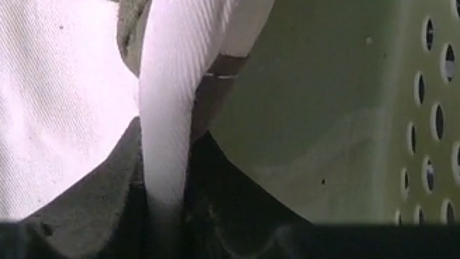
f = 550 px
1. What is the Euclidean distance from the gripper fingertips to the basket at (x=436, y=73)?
About 7 centimetres from the basket at (x=436, y=73).
